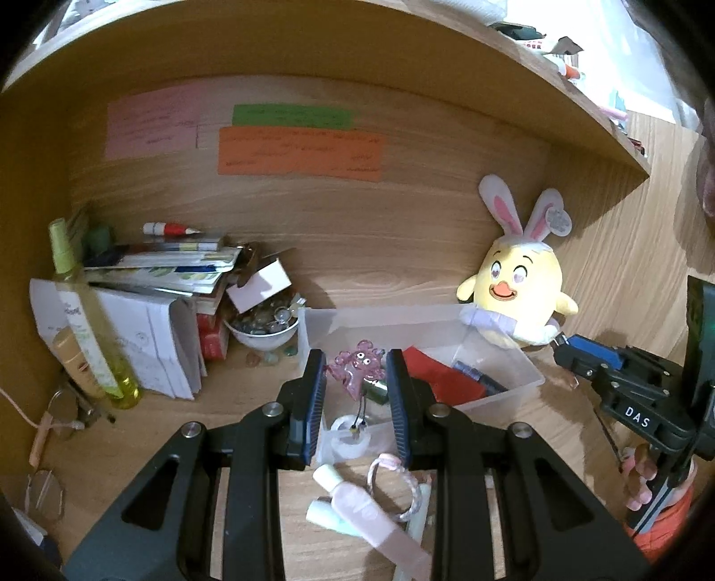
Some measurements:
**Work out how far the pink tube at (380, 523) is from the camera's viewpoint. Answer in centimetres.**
16.1 centimetres, roughly.

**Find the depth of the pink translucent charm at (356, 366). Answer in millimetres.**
128 millimetres from the camera.

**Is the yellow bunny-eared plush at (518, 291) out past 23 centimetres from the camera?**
Yes.

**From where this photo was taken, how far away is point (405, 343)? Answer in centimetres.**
37.9 centimetres, roughly.

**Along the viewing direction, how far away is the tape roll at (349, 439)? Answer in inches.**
Its depth is about 7.6 inches.

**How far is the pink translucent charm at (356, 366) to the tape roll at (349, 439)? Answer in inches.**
Looks like 4.1 inches.

